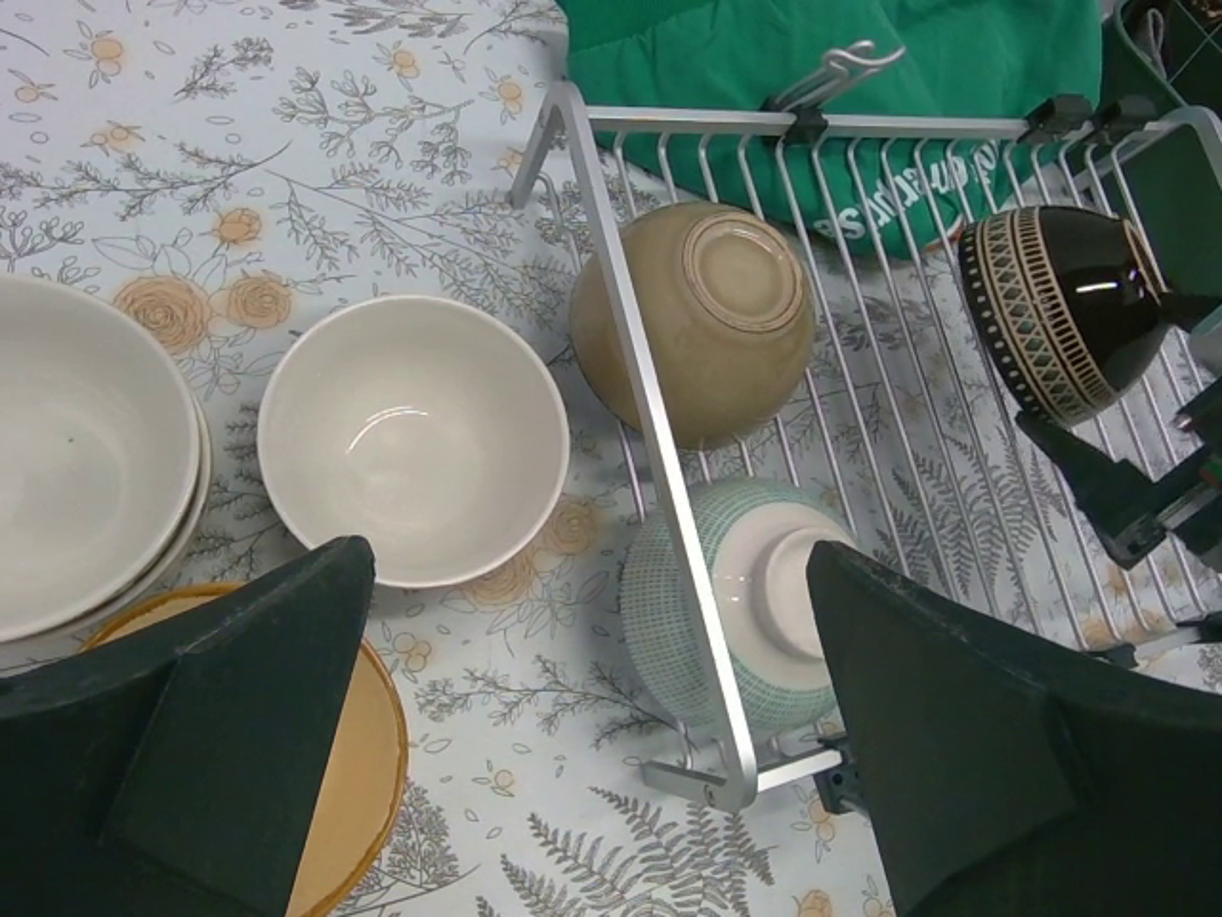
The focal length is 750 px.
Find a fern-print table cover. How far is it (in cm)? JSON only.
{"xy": [239, 170], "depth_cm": 35.4}
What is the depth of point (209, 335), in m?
0.329
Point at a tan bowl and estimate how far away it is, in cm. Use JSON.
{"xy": [367, 765], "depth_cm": 24.9}
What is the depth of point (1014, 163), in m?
0.475
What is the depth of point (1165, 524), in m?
0.244
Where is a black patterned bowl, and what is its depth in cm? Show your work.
Location: (1072, 306)
Opposite edges: (990, 216), (1139, 375)
Size in the image = sqrt((1139 - 990)**2 + (375 - 216)**2) = 218 px
Physical size ~ 9.5 cm
Distance = focal length * physical size / size in the image = 750 * 9.5 / 218 = 32.7 cm
